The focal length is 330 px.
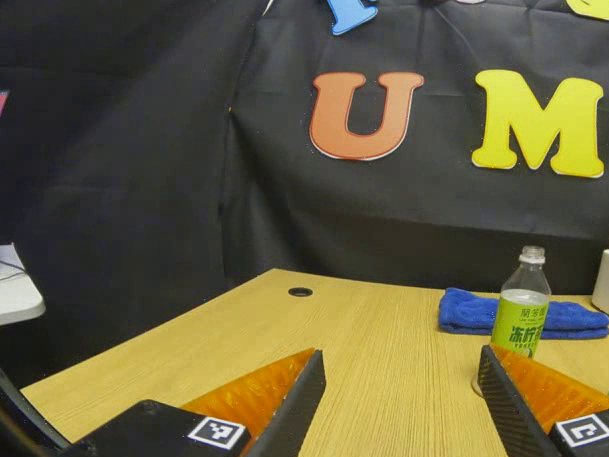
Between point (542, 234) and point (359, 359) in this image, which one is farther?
point (542, 234)

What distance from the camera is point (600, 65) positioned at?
0.44 m

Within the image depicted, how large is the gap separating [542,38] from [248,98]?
0.83 meters

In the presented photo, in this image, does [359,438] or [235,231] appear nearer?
[359,438]

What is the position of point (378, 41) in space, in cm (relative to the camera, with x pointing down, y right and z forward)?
(-59.2, 16.4, 73.5)

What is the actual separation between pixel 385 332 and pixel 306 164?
506 mm

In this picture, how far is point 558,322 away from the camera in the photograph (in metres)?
0.39

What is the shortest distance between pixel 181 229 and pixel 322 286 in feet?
1.33

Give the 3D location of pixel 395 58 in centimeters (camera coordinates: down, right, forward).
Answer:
(-51.7, 20.9, 71.8)

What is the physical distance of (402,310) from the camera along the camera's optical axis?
1.898 ft

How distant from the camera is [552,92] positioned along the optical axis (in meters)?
0.52

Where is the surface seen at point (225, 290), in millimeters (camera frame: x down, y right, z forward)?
(200, -239, 907)

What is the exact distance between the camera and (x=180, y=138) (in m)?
0.77

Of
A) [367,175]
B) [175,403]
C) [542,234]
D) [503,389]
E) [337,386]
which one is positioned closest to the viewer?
[503,389]

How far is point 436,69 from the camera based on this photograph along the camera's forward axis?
67.2cm

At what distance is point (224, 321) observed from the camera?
51.8 centimetres

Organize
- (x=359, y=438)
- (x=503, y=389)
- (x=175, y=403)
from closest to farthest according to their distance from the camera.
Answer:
1. (x=503, y=389)
2. (x=359, y=438)
3. (x=175, y=403)

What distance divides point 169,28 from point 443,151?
0.84 meters

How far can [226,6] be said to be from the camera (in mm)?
752

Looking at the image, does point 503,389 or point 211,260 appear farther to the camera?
point 211,260

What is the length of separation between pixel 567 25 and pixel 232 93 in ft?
3.19

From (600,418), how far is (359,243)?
0.73 m

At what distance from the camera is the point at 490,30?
0.57m
